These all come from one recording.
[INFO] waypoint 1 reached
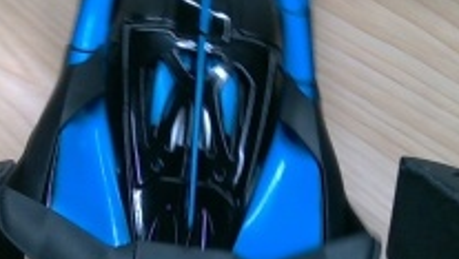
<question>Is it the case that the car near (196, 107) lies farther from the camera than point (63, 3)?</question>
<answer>No</answer>
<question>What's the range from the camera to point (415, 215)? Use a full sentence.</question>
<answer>From the viewpoint of this photo, point (415, 215) is 8.9 centimetres away.</answer>
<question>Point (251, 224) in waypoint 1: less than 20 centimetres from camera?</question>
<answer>Yes</answer>
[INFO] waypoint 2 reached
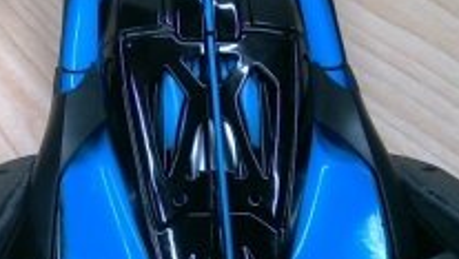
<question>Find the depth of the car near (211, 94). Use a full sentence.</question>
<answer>The distance between the lens and the car near (211, 94) is 7.6 centimetres.</answer>
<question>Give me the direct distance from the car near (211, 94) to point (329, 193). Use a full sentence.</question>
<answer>Measured in 3D, the distance from the car near (211, 94) to point (329, 193) is 2.4 centimetres.</answer>
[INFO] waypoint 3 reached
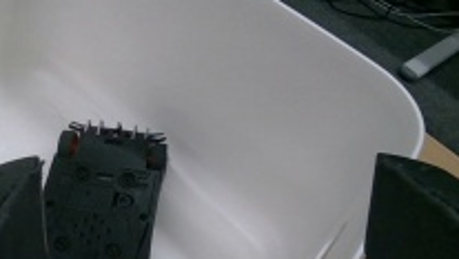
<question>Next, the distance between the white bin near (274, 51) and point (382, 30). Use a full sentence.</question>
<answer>The segment joining the white bin near (274, 51) and point (382, 30) has a length of 183.7 centimetres.</answer>
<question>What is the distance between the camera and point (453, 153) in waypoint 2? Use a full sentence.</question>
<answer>From the lens, point (453, 153) in waypoint 2 is about 13.0 centimetres away.</answer>
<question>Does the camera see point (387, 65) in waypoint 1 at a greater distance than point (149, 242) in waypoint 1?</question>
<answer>Yes</answer>
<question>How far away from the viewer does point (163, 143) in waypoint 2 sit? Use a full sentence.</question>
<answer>The camera sees point (163, 143) in waypoint 2 at a depth of 7.3 centimetres.</answer>
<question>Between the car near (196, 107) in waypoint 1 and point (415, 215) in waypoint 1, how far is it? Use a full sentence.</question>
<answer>In the real scene, point (415, 215) in waypoint 1 and the car near (196, 107) in waypoint 1 are separated by 4.3 centimetres, point to point.</answer>
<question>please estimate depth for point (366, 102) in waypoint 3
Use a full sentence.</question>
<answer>Relative to the camera, point (366, 102) in waypoint 3 sits at a depth of 22.9 centimetres.</answer>
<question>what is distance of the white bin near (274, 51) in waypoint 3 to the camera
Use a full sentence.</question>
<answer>The white bin near (274, 51) in waypoint 3 appears at a camera distance of 24.9 centimetres.</answer>
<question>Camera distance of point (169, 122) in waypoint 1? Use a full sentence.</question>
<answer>The camera is separated from point (169, 122) in waypoint 1 by 8.3 centimetres.</answer>
